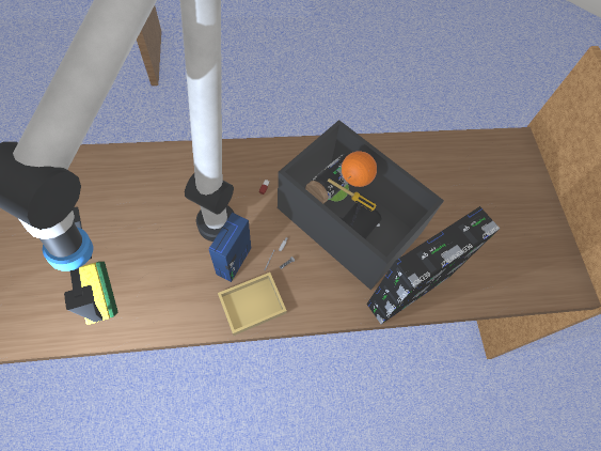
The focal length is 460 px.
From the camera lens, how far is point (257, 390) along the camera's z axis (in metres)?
1.590

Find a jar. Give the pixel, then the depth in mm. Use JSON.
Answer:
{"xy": [322, 183], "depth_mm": 1023}

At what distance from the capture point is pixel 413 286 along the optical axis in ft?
2.604

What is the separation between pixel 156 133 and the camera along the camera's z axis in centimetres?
201.0

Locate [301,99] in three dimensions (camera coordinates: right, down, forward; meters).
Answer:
(0.006, -0.584, 2.136)

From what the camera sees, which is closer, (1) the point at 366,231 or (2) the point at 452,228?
(2) the point at 452,228

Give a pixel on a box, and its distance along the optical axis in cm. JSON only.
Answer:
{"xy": [430, 264], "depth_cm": 80.8}

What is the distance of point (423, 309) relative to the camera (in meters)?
1.055

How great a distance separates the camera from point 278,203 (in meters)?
1.118

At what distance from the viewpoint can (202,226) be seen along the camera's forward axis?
107.4 cm

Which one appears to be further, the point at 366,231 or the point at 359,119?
the point at 359,119

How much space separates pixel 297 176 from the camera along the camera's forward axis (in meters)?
1.072

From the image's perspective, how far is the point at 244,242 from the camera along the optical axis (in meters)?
1.010

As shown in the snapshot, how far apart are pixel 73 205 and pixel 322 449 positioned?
1.284 m

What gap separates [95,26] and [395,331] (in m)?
1.472

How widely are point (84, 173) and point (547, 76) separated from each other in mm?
2212

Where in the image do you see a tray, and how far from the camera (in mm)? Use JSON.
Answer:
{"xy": [252, 304], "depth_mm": 1036}

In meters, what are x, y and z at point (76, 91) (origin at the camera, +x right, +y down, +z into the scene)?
(-0.229, -0.137, 0.477)

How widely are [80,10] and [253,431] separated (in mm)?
2115

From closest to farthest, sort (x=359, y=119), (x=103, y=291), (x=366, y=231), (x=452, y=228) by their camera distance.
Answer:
(x=103, y=291) → (x=452, y=228) → (x=366, y=231) → (x=359, y=119)
